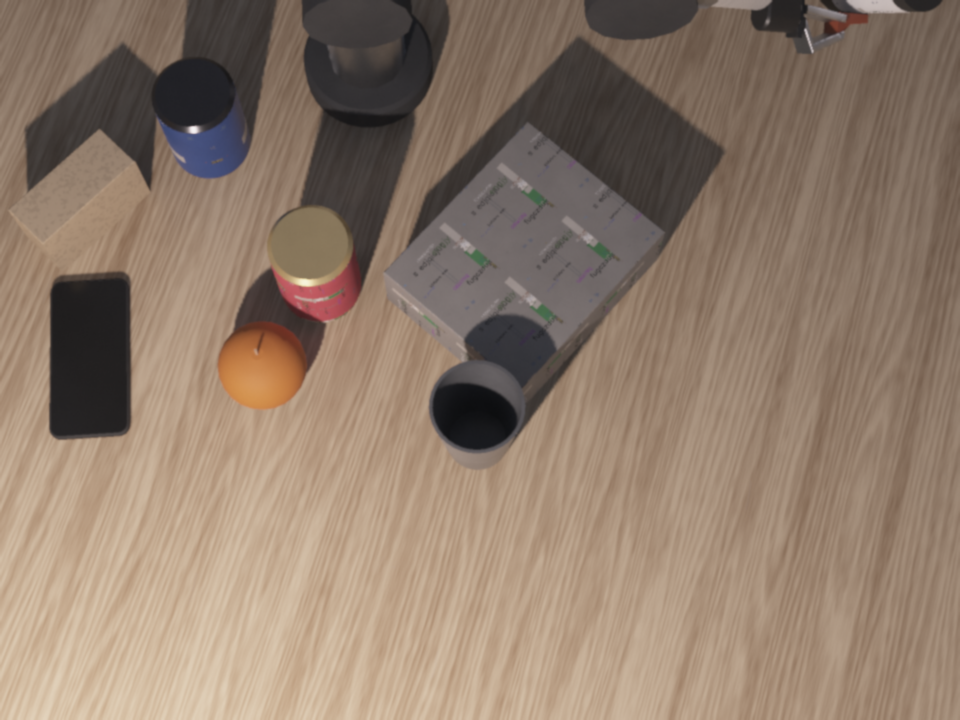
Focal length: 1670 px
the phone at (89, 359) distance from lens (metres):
1.51
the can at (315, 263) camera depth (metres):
1.43
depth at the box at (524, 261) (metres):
1.46
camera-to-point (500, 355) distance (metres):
1.44
